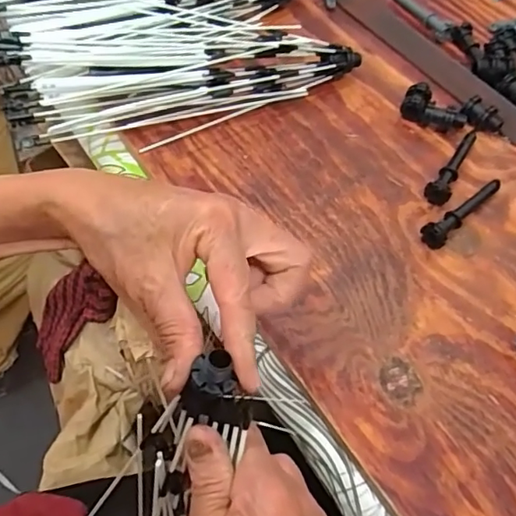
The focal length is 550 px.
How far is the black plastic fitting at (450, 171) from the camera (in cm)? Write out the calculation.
Endpoints: (476, 131), (424, 197)
Actual size: about 7.3 cm
Apparent size = sqrt((476 - 424)^2 + (197 - 131)^2) = 84 px
Depth = focal length * actual size / apparent size = 550 * 7.3 / 84 = 47.8 cm
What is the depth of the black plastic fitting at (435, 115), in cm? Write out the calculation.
Endpoints: (411, 85), (462, 127)
Actual size: about 6.2 cm
Apparent size = sqrt((462 - 411)^2 + (127 - 85)^2) = 66 px
Depth = focal length * actual size / apparent size = 550 * 6.2 / 66 = 51.7 cm
